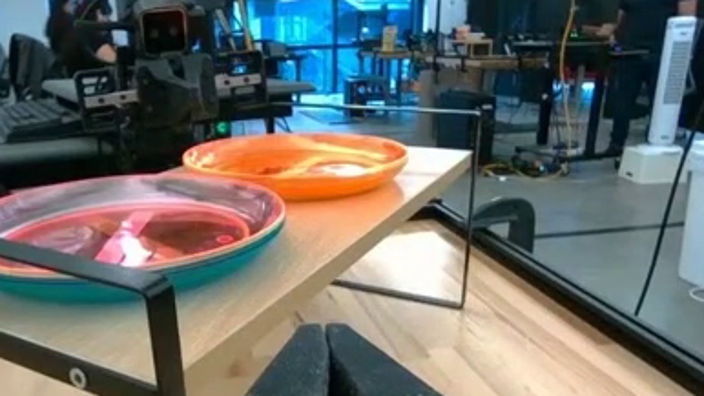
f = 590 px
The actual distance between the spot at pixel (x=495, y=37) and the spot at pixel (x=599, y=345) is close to 4.4 m.
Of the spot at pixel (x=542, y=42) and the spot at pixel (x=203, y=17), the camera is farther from the spot at pixel (x=542, y=42).
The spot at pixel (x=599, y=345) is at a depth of 0.5 m.
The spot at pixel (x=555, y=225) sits 3.6 m from the camera.
